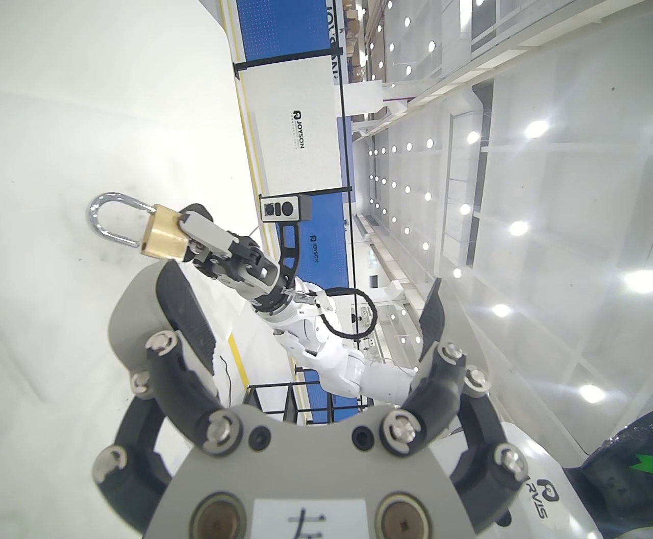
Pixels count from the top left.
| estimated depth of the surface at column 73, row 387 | 17 centimetres |
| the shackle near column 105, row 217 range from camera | 21 centimetres |
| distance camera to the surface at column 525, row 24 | 267 centimetres |
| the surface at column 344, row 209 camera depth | 278 centimetres |
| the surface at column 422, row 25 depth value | 424 centimetres |
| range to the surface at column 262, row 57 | 215 centimetres |
